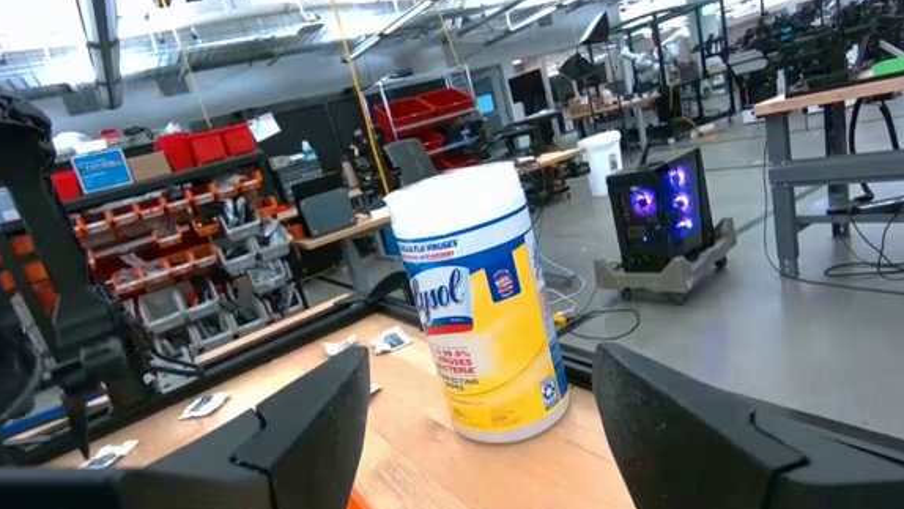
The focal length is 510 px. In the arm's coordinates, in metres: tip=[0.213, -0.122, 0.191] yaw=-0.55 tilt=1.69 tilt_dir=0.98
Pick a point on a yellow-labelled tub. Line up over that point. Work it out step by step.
Yellow-labelled tub: pixel (482, 298)
Going straight down, the gripper lands: below the picture
Gap right in the picture ≈ 0.010 m
Gap up in the picture ≈ 0.251 m
Picture right, in the arm's axes = (cos(yaw), sin(yaw)) = (cos(-0.55), sin(-0.55)) = (0.853, -0.523)
Picture up, in the arm's axes = (-sin(yaw), cos(yaw)) = (0.523, 0.853)
Move = gap right × picture right + gap up × picture up = 0.010 × (0.853, -0.523) + 0.251 × (0.523, 0.853) = (0.140, 0.209) m
Target = tip + move = (0.213, -0.122) + (0.140, 0.209) = (0.353, 0.087) m
Length of the move = √(0.140² + 0.209²) = 0.252 m
Already lined up (within 0.02 m)? 0.252 ≥ 0.02, so no
